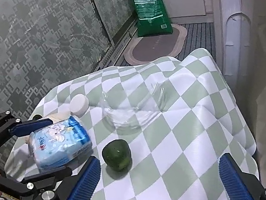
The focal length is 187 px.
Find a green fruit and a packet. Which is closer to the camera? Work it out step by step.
Green fruit: pixel (117, 155), depth ≈ 16.7 cm
Packet: pixel (60, 144), depth ≈ 18.9 cm
Depths: 16.7 < 18.9
Closer to the camera: green fruit
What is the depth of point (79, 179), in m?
0.09
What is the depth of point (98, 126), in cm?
23.0
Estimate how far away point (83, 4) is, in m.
0.79
